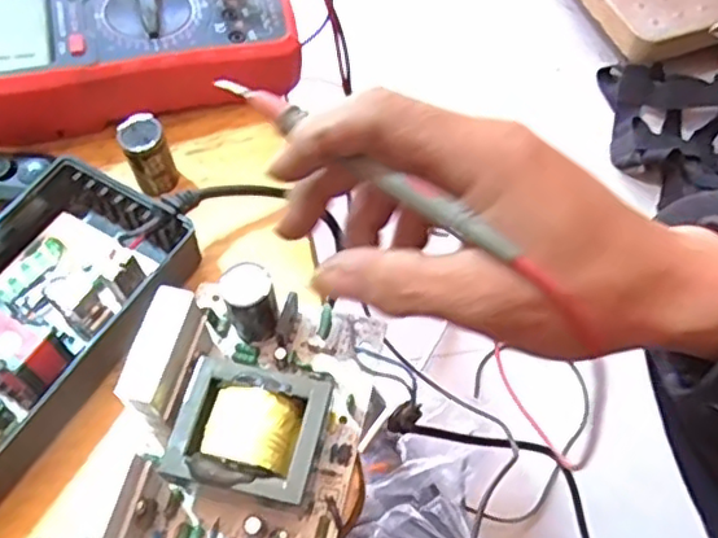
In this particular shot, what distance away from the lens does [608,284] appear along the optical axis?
247 millimetres

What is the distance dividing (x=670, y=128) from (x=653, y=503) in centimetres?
52.6

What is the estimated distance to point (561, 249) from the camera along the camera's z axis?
241 mm

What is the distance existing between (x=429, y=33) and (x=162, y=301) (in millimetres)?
1229

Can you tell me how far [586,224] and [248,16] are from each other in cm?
23.6

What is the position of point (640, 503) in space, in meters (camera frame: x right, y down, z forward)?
(0.303, 0.252, 0.788)

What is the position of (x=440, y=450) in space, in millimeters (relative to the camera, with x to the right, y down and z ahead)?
(85, 191, 772)

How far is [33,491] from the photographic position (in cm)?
30.1

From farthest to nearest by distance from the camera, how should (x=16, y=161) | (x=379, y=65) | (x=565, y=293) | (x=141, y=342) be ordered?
(x=379, y=65), (x=16, y=161), (x=141, y=342), (x=565, y=293)

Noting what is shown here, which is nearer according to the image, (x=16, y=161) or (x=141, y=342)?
(x=141, y=342)

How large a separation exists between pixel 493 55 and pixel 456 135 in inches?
45.62

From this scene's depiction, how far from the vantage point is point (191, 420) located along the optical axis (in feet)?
0.91

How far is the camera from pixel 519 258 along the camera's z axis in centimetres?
24.0

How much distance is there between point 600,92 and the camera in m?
1.12

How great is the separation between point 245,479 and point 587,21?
1103 mm

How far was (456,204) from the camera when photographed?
24.7cm

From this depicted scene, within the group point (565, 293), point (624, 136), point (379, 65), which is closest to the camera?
point (565, 293)

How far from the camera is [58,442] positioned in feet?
1.02

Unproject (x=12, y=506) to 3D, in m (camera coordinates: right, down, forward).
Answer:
(-0.140, 0.096, 0.298)

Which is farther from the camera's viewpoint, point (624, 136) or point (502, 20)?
point (502, 20)

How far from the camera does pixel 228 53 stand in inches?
14.74

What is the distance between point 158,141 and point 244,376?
13.7 cm

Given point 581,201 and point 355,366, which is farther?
point 355,366
